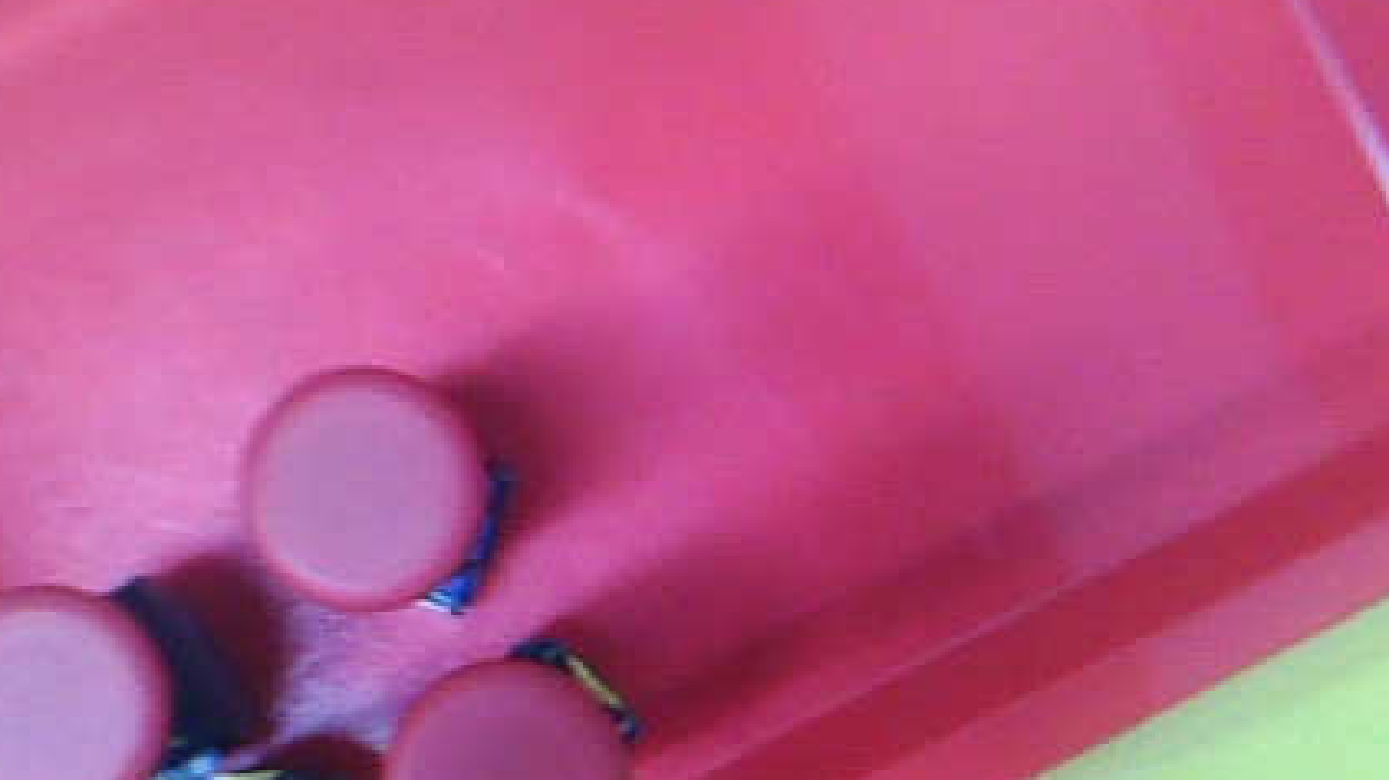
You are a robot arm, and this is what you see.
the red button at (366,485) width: 0.036 m.
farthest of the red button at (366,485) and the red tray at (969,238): The red tray.
